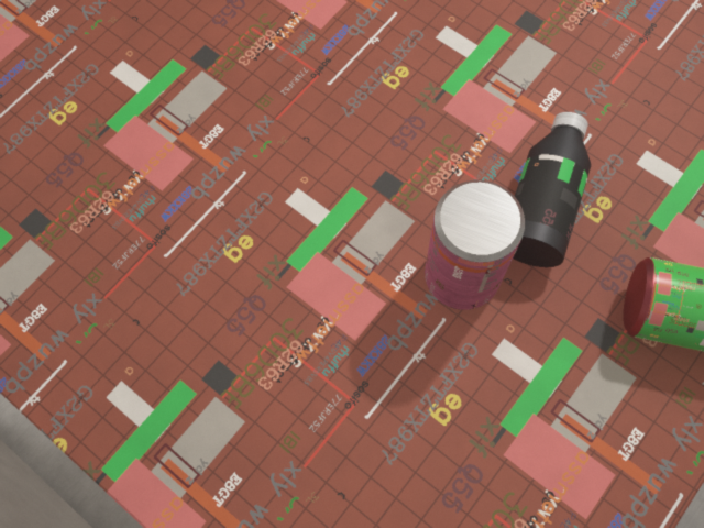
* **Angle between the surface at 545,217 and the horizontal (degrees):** 1
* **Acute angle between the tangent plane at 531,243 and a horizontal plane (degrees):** 89
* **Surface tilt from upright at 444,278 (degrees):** 0
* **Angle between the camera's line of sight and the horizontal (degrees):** 69
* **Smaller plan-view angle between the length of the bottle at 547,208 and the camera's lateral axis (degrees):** 70
